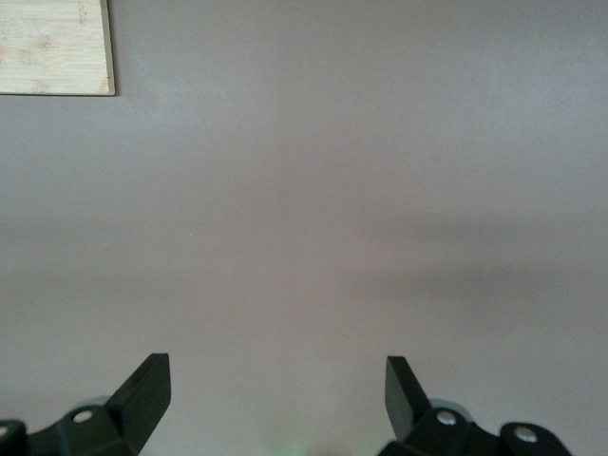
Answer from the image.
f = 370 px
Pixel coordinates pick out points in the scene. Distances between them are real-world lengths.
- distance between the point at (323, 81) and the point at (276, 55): 7.3 centimeters.
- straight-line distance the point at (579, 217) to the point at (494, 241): 13.0 centimeters.
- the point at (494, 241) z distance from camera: 55.9 centimeters.
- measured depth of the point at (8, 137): 53.9 centimeters.
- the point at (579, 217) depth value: 54.7 centimeters.
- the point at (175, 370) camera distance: 62.4 centimeters.
